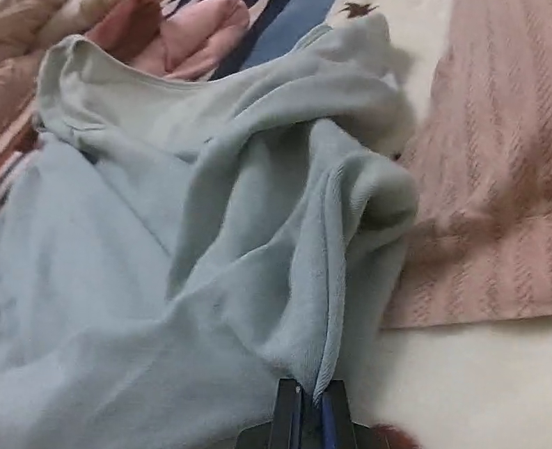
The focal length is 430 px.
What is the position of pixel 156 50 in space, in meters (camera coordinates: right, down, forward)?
(-0.115, -0.169, 0.378)

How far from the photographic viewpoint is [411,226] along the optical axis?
146mm

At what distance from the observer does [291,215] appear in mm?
151

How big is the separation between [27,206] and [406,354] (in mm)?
318

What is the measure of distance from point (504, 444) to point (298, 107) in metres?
0.146

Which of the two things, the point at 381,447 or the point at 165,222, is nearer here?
the point at 381,447

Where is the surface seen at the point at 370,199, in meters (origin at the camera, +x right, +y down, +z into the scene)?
(0.031, -0.009, 0.140)

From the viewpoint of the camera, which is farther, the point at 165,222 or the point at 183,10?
the point at 183,10

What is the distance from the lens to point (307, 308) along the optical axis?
0.403 feet

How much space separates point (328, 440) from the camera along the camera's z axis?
88 mm

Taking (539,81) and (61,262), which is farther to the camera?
(61,262)

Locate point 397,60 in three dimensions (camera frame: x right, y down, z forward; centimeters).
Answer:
(7.7, -10.9, 25.9)

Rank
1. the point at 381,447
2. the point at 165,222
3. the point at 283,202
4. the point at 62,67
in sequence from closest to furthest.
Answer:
the point at 381,447 → the point at 283,202 → the point at 165,222 → the point at 62,67

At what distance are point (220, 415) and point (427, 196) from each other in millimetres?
108

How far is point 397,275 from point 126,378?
99mm

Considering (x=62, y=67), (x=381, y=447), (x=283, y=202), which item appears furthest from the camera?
(x=62, y=67)

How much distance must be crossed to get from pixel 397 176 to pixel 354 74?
0.080m

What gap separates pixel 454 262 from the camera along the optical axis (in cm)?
13.5

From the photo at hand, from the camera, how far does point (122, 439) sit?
125 mm

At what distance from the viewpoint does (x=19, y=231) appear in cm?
29.7

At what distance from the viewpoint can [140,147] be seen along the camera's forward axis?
26.7cm

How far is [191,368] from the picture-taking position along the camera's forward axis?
0.132m

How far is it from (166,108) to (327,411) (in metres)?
0.300
